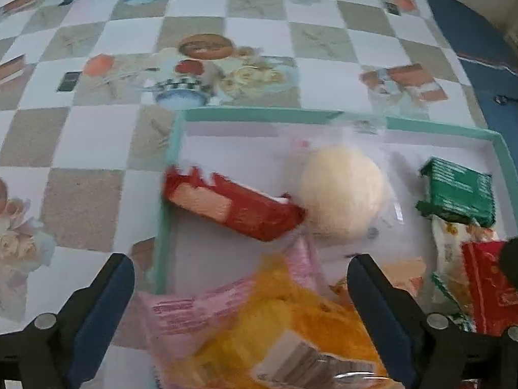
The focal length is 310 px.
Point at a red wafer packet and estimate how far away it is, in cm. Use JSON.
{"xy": [492, 300], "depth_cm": 10.9}
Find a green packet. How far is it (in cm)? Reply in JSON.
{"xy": [458, 193], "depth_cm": 18.9}
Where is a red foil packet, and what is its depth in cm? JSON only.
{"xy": [252, 214], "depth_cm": 16.1}
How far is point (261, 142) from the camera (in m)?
0.225
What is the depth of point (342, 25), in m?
0.304
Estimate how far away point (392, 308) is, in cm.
7.5
